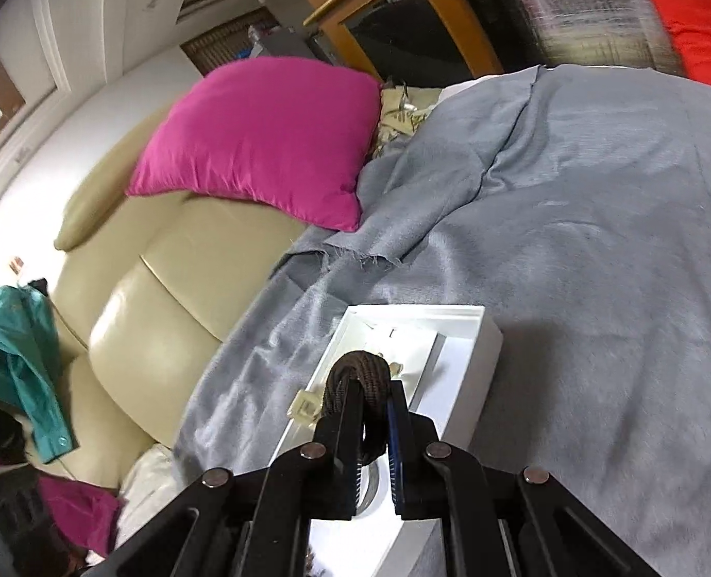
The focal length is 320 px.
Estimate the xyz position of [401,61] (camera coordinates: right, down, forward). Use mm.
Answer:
(115, -616, 689)

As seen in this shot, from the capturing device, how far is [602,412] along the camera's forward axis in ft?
0.449

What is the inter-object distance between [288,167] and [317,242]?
112mm

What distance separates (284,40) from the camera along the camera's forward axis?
3.131 m

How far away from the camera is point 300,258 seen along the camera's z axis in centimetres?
45.3

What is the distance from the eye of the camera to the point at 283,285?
17.28 inches

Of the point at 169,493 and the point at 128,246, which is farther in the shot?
the point at 128,246

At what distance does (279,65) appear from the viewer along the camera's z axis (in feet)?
1.496

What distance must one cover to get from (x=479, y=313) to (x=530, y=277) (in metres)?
0.082

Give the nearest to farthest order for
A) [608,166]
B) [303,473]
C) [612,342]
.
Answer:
[303,473] < [612,342] < [608,166]

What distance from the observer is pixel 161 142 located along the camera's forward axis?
38.3 cm

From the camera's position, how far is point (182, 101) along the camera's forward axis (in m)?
0.421

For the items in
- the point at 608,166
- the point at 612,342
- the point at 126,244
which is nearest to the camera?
the point at 612,342

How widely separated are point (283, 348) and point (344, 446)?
1.047 feet

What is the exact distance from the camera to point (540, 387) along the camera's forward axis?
0.174m

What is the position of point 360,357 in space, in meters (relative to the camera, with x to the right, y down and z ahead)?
(0.002, 0.028, 0.125)

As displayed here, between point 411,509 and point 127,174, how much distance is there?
68.7cm

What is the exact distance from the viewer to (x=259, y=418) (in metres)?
0.329

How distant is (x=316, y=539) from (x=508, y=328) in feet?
0.737

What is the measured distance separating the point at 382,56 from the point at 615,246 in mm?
801

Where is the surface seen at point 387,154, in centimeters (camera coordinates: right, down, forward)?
(4.8, -20.8, 45.8)

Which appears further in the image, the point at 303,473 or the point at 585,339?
the point at 585,339

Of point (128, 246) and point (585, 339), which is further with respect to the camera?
point (128, 246)
